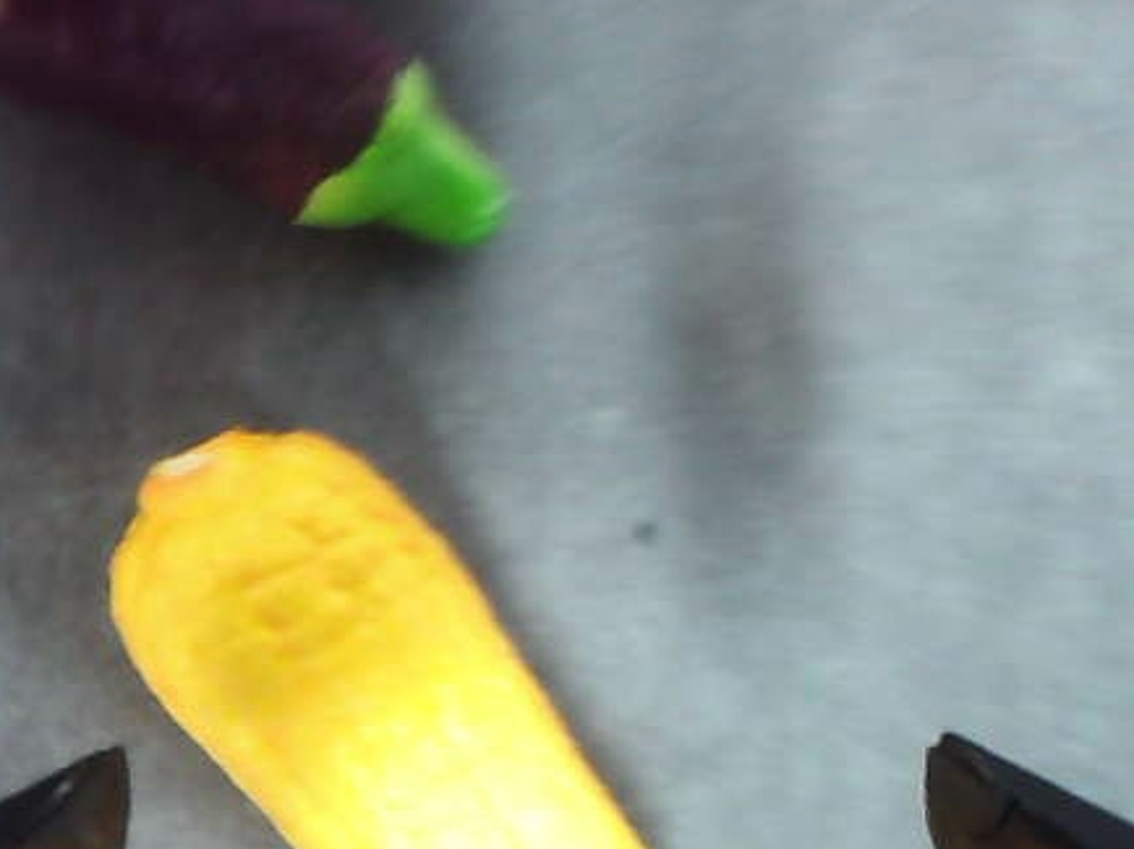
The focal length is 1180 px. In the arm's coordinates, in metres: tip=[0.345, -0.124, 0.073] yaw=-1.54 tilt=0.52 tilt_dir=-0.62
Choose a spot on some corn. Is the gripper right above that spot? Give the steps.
Corn: at (424, 803)
Spot straight below the gripper: (471, 754)
Offset right in the image ≈ -0.006 m
Offset up in the image ≈ -0.006 m
Image right, in the arm's axes = (cos(yaw), sin(yaw)) = (cos(-1.54), sin(-1.54)) = (0.031, -1.000)
Image up, in the arm's axes = (-sin(yaw), cos(yaw)) = (1.000, 0.031)
Move = offset right * image right + offset up * image up = -0.006 * (0.031, -1.000) + (-0.006) * (1.000, 0.031) = (-0.006, 0.006) m
Goal = tip + move = (0.345, -0.124) + (-0.006, 0.006) = (0.339, -0.118) m
Distance to move = sqrt((-0.006)^2 + 0.006^2) = 0.008 m
Lined up (within 0.02 m)? 0.008 < 0.02, so yes
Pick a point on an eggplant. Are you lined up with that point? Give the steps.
Eggplant: at (92, 27)
Spot straight below the gripper: (471, 754)
Offset right in the image ≈ -0.047 m
Offset up in the image ≈ 0.094 m
Image right, in the arm's axes = (cos(yaw), sin(yaw)) = (cos(-1.54), sin(-1.54)) = (0.031, -1.000)
Image up, in the arm's axes = (-sin(yaw), cos(yaw)) = (1.000, 0.031)
Move = offset right * image right + offset up * image up = -0.047 * (0.031, -1.000) + 0.094 * (1.000, 0.031) = (0.093, 0.050) m
Goal = tip + move = (0.345, -0.124) + (0.093, 0.050) = (0.438, -0.074) m
Distance to move = sqrt(0.093^2 + 0.050^2) = 0.106 m
Lined up (within 0.02 m)? 0.106 >= 0.02, so no
